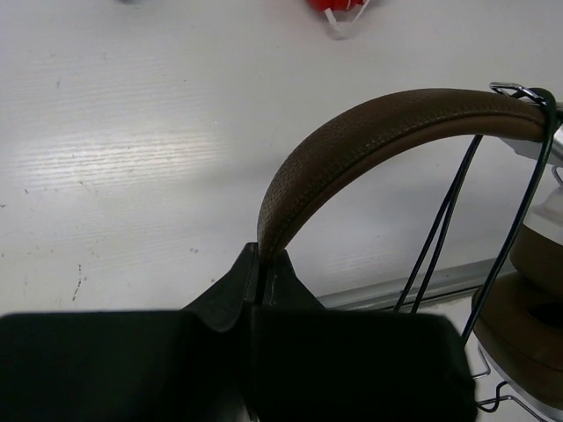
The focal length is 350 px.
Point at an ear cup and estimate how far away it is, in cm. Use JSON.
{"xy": [519, 327], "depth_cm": 15.8}
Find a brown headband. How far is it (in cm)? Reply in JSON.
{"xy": [393, 123], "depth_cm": 10.6}
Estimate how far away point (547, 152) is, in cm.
11.4
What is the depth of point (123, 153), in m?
0.35
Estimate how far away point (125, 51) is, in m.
0.34
